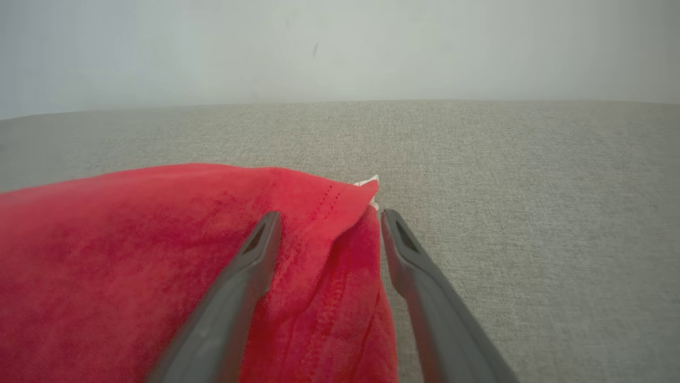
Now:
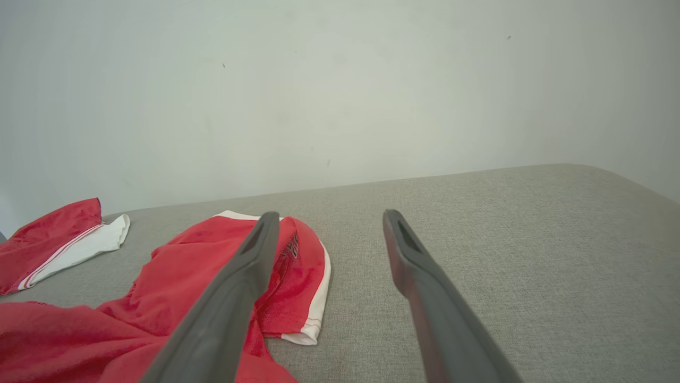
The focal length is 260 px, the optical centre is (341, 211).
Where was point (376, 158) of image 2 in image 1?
[402, 47]
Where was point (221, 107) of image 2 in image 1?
out of view
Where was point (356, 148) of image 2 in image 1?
[369, 26]
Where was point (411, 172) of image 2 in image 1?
[458, 75]
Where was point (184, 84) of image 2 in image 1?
out of view
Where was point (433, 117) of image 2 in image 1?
out of view
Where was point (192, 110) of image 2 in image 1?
out of view
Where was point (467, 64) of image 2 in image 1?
out of view
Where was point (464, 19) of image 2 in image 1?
out of view
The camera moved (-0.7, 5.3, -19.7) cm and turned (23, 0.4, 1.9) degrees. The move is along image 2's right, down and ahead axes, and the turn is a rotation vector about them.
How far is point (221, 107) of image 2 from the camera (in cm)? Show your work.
Match in image 1: out of view, so can't triangulate
Depth by eye ≈ 59.4 cm
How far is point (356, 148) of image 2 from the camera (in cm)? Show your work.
Match in image 1: (369, 26)
Lens distortion: small
With the camera's turn undone = (369, 26) rotated by (-23, -0.4, -1.9) degrees = (359, 153)
Parallax in y = 153 − 148 = 5 px, too small to triangulate
Depth by eye ≈ 60.1 cm
